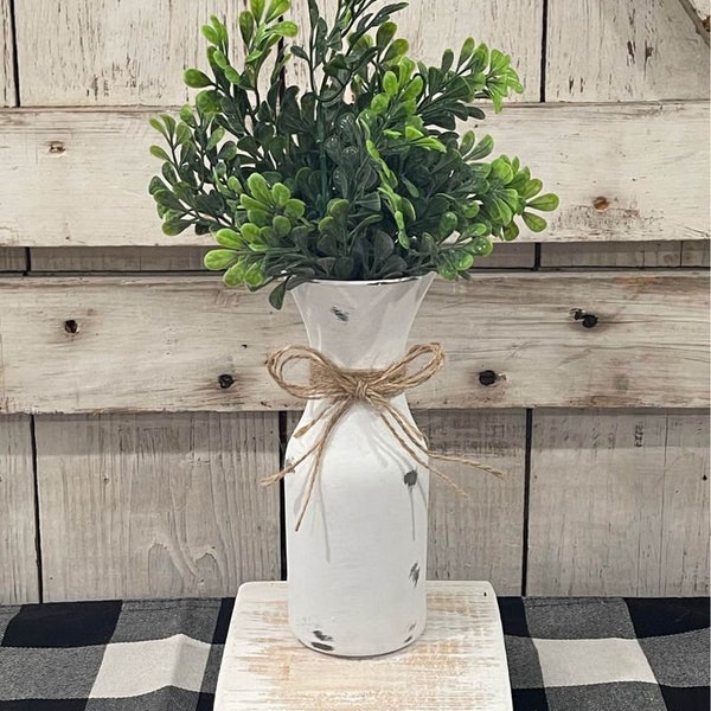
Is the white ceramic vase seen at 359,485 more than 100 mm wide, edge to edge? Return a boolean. False
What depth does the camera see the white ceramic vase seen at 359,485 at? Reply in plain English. Somewhere near 982 mm.
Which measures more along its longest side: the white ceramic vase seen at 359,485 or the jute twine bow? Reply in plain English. That's the white ceramic vase.
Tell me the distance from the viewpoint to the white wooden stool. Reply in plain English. The white wooden stool sits about 997 mm away.
